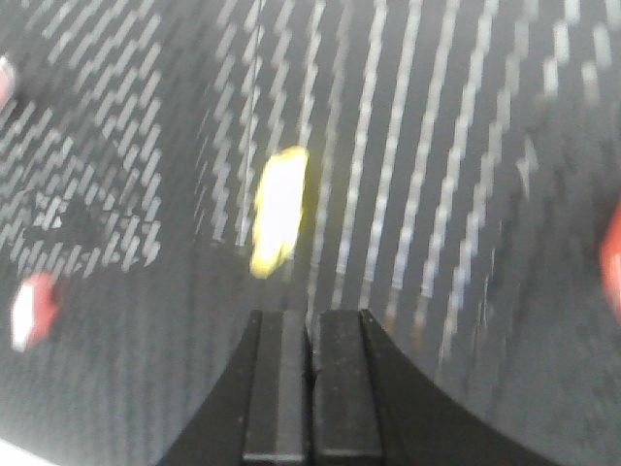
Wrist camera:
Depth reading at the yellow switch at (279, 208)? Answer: ~25.0 cm.
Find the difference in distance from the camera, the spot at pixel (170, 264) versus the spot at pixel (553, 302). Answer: ~7.6 cm.
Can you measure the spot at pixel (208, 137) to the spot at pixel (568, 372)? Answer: ~23.7 cm.
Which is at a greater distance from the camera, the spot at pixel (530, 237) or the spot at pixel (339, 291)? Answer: The spot at pixel (339, 291).
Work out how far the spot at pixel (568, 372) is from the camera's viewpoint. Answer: ~25.3 cm.
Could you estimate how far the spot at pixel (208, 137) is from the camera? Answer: ~28.7 cm.
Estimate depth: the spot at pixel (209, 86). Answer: ~27.8 cm.
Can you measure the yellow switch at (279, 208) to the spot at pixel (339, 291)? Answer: ~6.8 cm.
